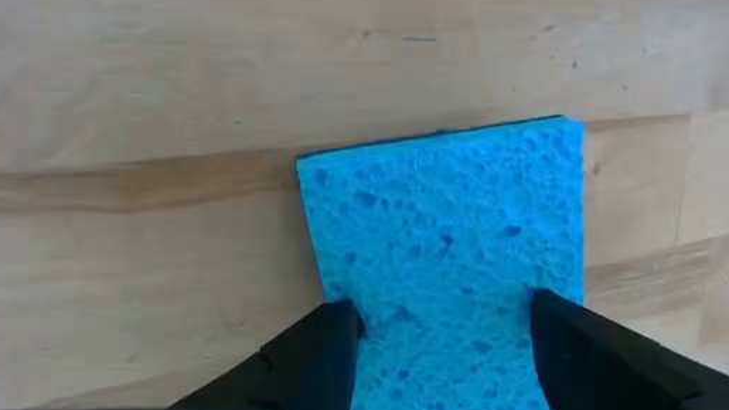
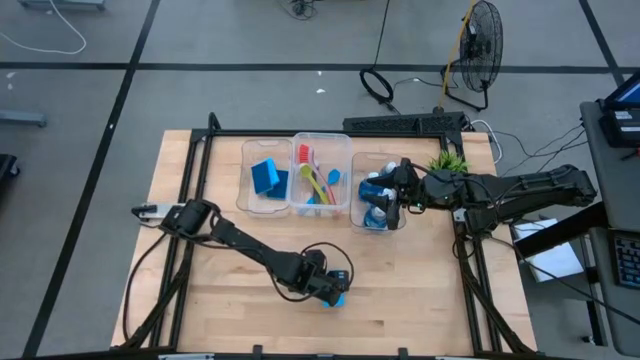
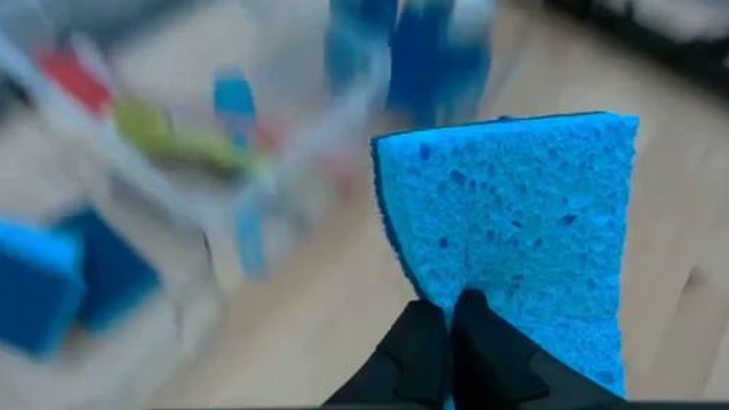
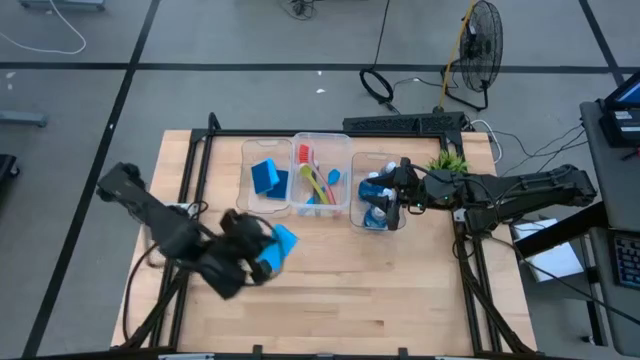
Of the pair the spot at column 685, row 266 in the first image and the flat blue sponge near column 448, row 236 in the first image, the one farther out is the spot at column 685, row 266 in the first image.
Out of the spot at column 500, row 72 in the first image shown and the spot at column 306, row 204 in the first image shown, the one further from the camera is the spot at column 500, row 72 in the first image shown.
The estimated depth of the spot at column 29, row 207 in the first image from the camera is 9.2 centimetres.
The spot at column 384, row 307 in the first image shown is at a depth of 10.4 centimetres.
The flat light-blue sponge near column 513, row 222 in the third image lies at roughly 9.7 centimetres from the camera.
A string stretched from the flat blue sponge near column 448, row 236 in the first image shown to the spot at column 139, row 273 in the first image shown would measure 6.7 centimetres.
